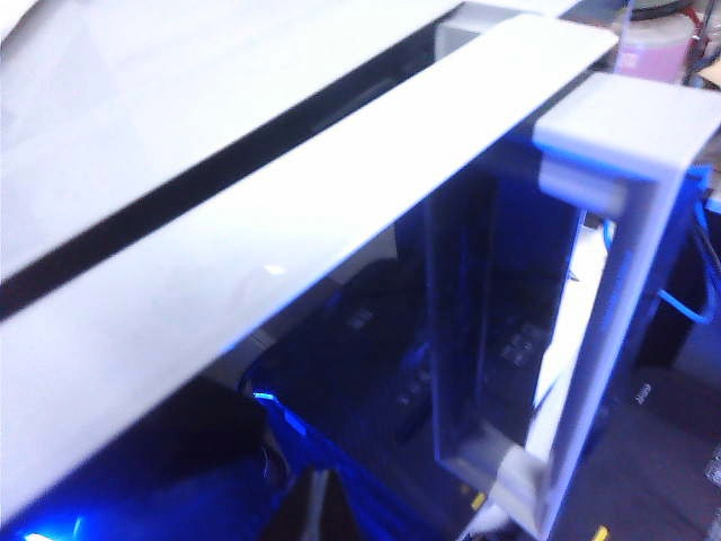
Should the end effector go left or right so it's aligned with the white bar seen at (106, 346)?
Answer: Left, as far as I can tell.
